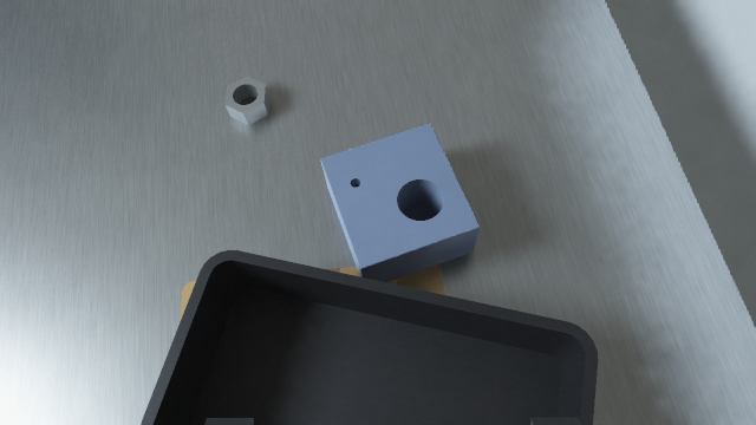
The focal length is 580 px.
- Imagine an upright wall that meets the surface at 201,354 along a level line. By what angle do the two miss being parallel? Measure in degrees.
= 0
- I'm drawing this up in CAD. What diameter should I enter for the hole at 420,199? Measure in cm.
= 3.8
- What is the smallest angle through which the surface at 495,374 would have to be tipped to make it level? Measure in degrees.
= 0
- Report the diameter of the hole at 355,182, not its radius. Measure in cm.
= 0.8
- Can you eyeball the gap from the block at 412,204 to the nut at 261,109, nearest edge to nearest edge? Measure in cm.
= 10.5
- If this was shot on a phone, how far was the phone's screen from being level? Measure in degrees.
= 26
